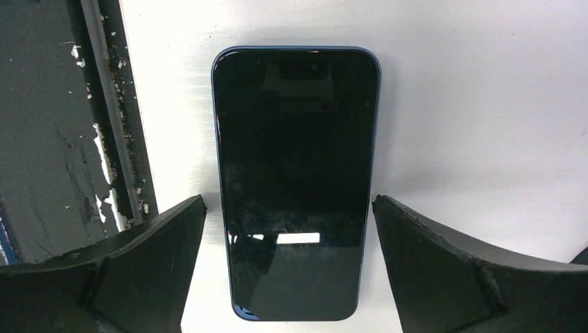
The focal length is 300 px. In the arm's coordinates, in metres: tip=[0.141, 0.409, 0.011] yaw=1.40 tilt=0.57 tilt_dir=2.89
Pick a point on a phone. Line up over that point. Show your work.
Phone: at (295, 180)
Spot straight below the gripper: (289, 201)
Gap right in the image ≈ 0.003 m
Gap up in the image ≈ 0.013 m
Image right, in the arm's axes = (cos(yaw), sin(yaw)) = (cos(1.40), sin(1.40)) = (0.170, 0.985)
Image up, in the arm's axes = (-sin(yaw), cos(yaw)) = (-0.985, 0.170)
Move = gap right * image right + gap up * image up = 0.003 * (0.170, 0.985) + 0.013 * (-0.985, 0.170) = (-0.012, 0.005) m
Goal = tip + move = (0.141, 0.409) + (-0.012, 0.005) = (0.129, 0.414) m
Length of the move = sqrt((-0.012)^2 + 0.005^2) = 0.013 m
Lined up before moving (within 0.02 m)? 0.013 < 0.02, so yes
